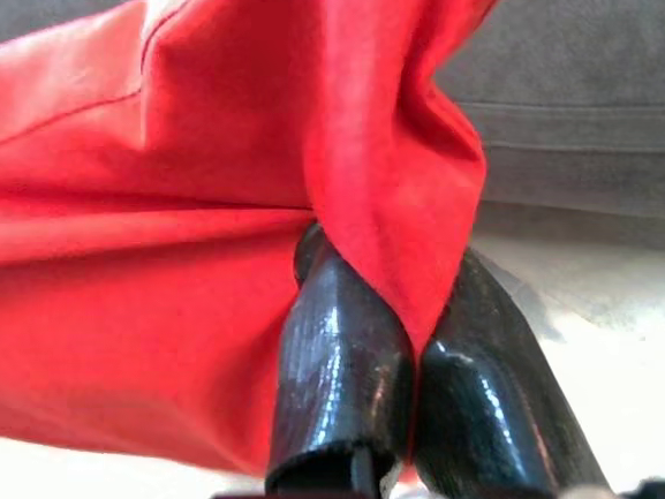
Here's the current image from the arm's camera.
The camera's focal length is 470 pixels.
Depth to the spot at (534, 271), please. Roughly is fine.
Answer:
69 centimetres
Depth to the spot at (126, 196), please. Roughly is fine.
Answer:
10 centimetres
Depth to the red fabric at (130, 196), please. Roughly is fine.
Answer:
10 centimetres
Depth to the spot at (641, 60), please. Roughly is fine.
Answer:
33 centimetres
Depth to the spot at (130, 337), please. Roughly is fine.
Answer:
10 centimetres
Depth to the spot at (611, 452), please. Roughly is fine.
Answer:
59 centimetres
